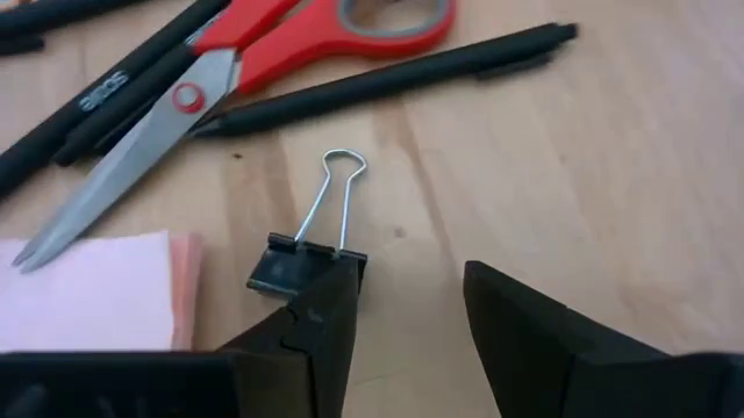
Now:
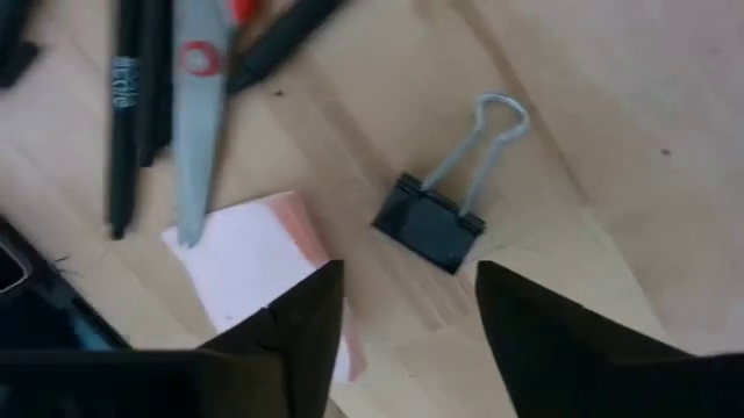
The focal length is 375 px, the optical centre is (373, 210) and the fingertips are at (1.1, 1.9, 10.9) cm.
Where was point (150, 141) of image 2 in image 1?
[82, 143]
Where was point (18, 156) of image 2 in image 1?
out of view
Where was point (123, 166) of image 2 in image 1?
[32, 155]
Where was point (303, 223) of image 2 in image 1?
[190, 272]
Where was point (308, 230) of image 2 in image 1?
[190, 280]
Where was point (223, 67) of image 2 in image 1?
[202, 113]
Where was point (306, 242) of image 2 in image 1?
[181, 293]
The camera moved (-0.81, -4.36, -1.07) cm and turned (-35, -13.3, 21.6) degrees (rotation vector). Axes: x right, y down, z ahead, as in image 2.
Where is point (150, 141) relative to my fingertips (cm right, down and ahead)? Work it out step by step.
Match in image 1: (82, 143)
Lens distortion: small
Without the rotation = (82, 143) rotated by (35, 13.3, -21.6) degrees = (107, 6)
Disparity in y = 6 − 141 = -135 px
Pixels from centre = 6 − 210 = -204 px
Depth = (focal length × move down − pixels from centre × move ahead) ÷ disparity = (375 × (-4.36) − (-204) × (-1.07)) ÷ (-135) = (-1635 − 218.28) ÷ (-135) = -1853.28 ÷ (-135) = 13.7 cm
Right of the camera = (x − centre x) × depth ÷ focal length = (150 − 373) × 13.7 ÷ 375 = -8.1 cm
Down from the camera = (y − centre y) × depth ÷ focal length = (141 − 210) × 13.7 ÷ 375 = -2.5 cm
Offset = (right, down, depth) − fingertips = (-8.1, -2.5, 13.7) − (1.1, 1.9, 10.9) = (-9.2, -4.4, 2.8) cm
Between the fingers? no
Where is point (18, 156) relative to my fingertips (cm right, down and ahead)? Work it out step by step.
Match in image 1: out of view, so can't triangulate
Estimated depth ≈ 17.0 cm
Right of the camera ≈ -16.4 cm
Down from the camera ≈ -2.5 cm
Offset = (right, down, depth) − fingertips = (-16.4, -2.5, 17.0) − (1.1, 1.9, 10.9) = (-17.5, -4.4, 6.1) cm
Between the fingers? no
